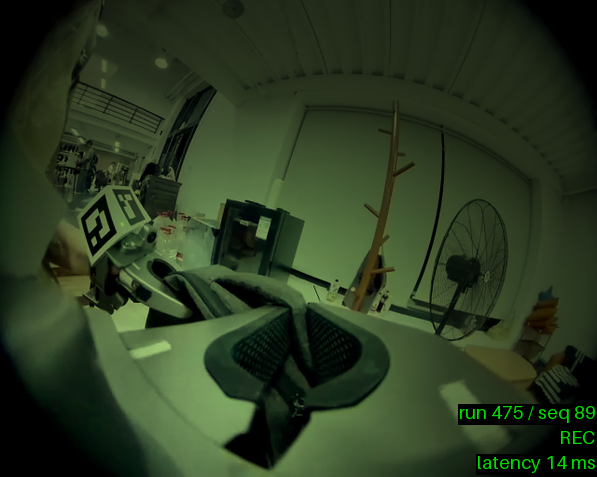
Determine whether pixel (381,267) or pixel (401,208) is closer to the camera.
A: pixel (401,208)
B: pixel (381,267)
B
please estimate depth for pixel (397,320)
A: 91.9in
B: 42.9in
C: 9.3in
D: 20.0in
B
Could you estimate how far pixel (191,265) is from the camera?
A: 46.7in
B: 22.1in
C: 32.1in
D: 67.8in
A
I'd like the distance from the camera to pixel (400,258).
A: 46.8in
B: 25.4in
A
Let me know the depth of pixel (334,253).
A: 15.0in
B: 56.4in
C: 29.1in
B
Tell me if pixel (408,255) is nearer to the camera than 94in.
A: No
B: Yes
B
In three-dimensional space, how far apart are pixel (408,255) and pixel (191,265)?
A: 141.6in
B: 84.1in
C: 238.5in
B
